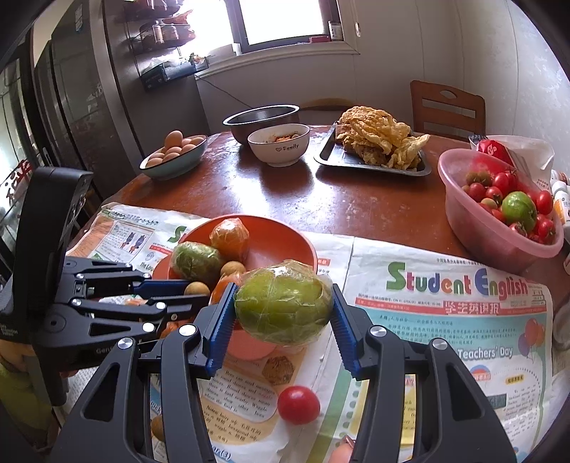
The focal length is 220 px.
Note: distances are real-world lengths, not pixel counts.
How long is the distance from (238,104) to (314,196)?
106.2 cm

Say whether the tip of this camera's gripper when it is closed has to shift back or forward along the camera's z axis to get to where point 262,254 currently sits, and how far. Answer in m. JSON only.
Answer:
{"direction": "forward", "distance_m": 0.099}

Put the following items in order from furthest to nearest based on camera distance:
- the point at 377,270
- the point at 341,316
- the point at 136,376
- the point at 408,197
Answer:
the point at 408,197, the point at 377,270, the point at 341,316, the point at 136,376

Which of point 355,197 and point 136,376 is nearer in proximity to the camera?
point 136,376

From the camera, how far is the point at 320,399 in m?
0.123

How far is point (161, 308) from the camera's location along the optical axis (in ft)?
0.414

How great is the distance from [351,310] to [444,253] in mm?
181

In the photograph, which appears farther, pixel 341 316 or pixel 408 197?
pixel 408 197

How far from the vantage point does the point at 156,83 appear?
626 millimetres

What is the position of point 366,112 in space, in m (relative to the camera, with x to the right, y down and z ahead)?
(0.152, -0.224, 0.332)

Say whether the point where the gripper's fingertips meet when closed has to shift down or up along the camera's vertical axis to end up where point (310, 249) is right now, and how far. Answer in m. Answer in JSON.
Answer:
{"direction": "up", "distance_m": 0.024}

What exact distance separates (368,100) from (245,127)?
85.9 centimetres

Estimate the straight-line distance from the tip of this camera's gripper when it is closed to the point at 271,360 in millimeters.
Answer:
66

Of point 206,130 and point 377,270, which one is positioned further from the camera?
point 206,130

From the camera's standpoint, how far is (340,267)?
0.205 metres

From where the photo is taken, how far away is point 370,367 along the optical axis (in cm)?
6.1

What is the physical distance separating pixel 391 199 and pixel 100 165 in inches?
46.33

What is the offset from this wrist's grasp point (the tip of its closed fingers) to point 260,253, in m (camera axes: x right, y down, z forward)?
(-0.024, -0.017, 0.101)

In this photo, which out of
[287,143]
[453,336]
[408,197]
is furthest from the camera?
[287,143]

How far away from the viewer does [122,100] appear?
0.561m

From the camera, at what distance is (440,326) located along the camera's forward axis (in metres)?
0.139

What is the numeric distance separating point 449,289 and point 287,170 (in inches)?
12.15

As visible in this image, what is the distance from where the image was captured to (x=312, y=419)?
0.101m

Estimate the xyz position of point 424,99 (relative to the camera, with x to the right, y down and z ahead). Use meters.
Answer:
(0.633, -0.608, 0.683)

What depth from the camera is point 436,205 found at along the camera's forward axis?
9.82 inches

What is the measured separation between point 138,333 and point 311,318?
0.095m

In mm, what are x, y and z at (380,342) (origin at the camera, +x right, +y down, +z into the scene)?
(36, 39, 68)
